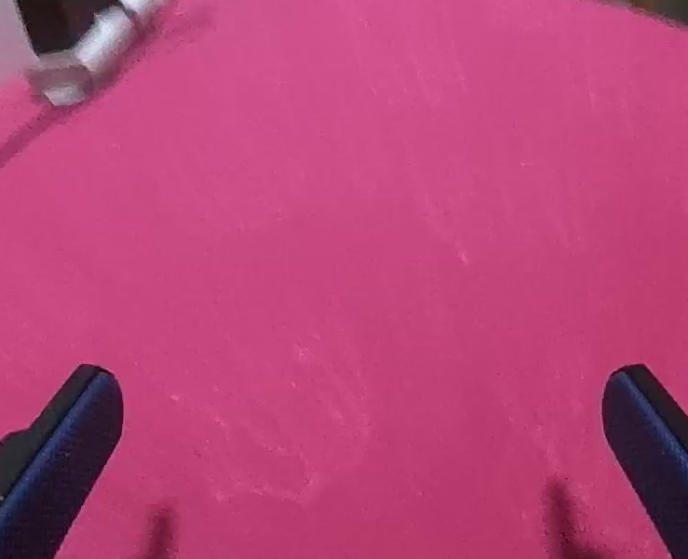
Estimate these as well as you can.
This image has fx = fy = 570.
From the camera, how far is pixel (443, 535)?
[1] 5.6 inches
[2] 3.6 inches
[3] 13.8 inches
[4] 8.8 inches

[1]

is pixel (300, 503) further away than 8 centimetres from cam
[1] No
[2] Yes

[2]

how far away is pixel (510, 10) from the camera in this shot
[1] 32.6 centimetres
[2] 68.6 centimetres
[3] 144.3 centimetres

[1]

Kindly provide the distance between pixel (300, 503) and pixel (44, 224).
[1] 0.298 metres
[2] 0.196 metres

[2]

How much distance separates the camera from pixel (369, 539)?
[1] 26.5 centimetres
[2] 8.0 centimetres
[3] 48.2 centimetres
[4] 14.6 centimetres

[4]

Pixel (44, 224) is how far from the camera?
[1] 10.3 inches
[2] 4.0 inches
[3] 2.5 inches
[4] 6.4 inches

[1]

